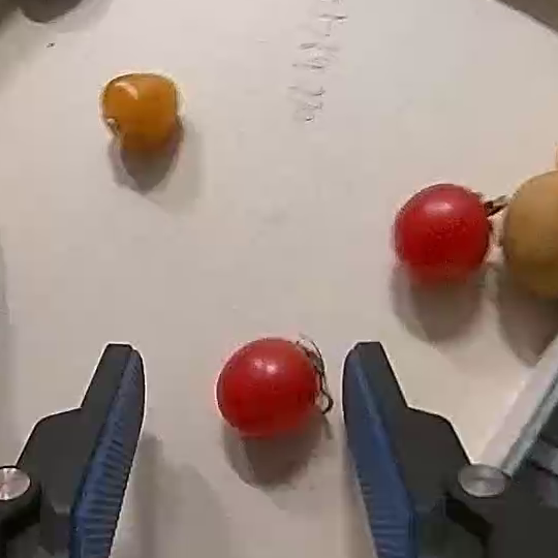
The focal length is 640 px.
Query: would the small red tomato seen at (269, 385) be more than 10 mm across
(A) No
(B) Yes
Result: B
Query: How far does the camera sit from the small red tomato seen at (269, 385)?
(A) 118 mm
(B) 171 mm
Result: A
